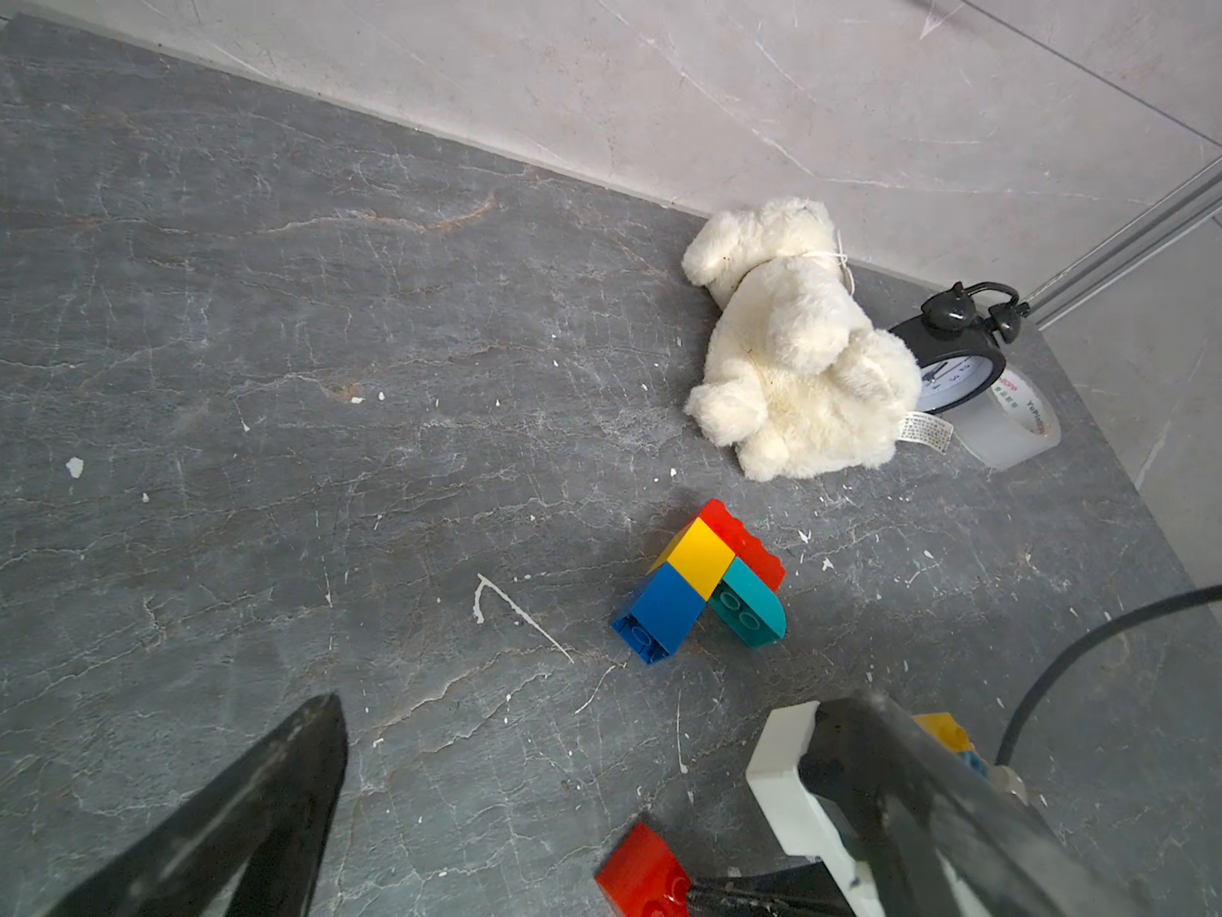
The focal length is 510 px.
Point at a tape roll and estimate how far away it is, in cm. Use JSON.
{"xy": [1004, 425], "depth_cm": 48.3}
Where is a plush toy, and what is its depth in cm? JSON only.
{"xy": [806, 393], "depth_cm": 36.6}
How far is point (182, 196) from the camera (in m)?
0.34
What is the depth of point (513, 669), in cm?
27.5
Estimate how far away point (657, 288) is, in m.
0.47
